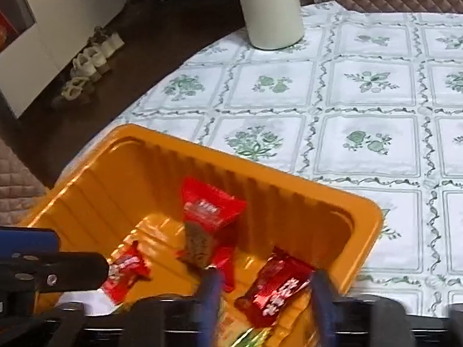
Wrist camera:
Query: Would someone who claims the orange plastic tray at (361, 220) lies left of the image centre be mistaken?
Result: yes
Query: Does nudging the dark red candy at (278, 290) toward the left edge of the picture mean closing in on the small red candy at (128, 270) sideways?
Result: yes
